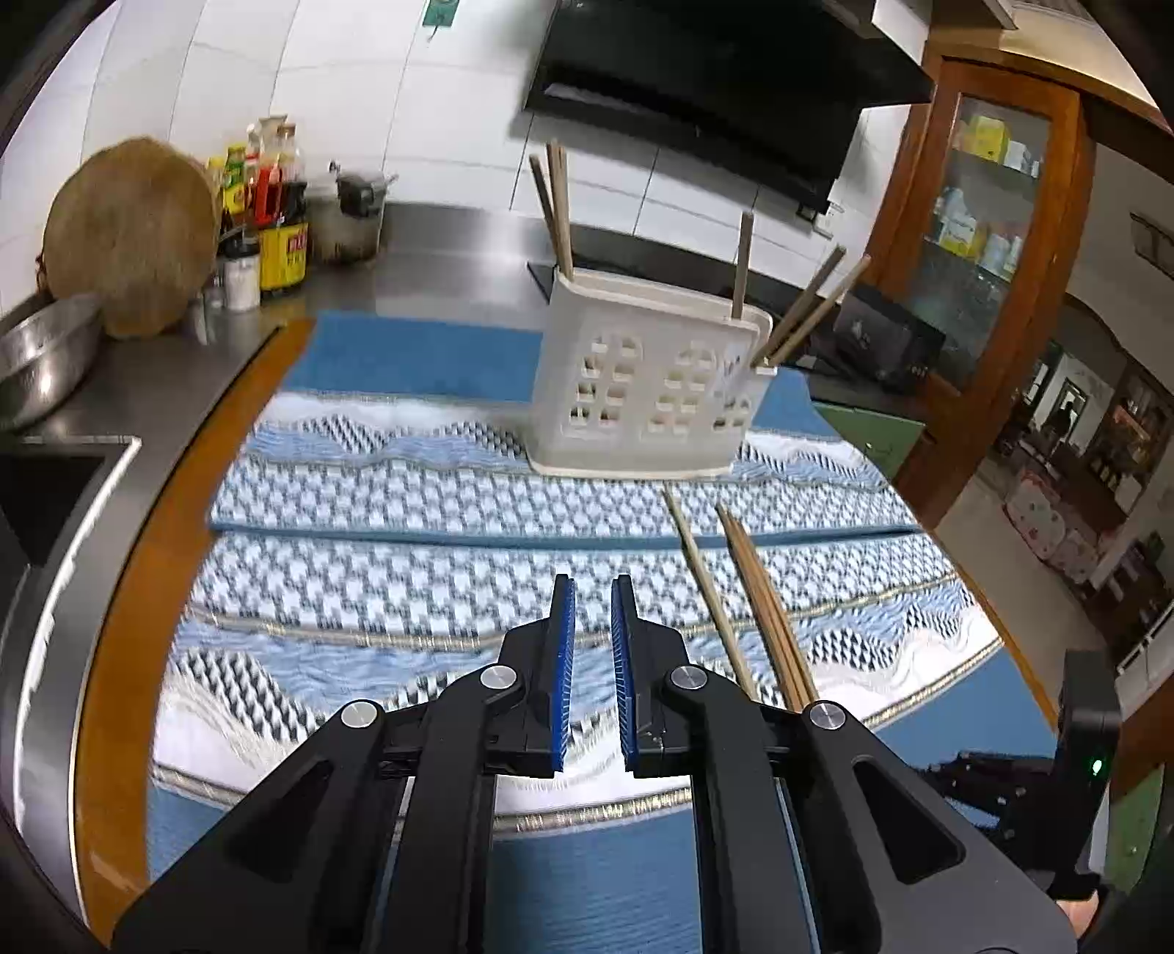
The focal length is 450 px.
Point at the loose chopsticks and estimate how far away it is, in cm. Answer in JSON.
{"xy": [756, 602], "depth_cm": 28.5}
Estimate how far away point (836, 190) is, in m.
1.078
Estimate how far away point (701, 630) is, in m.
0.263
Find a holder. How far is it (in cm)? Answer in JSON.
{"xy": [646, 390], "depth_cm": 31.9}
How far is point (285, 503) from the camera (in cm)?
24.7
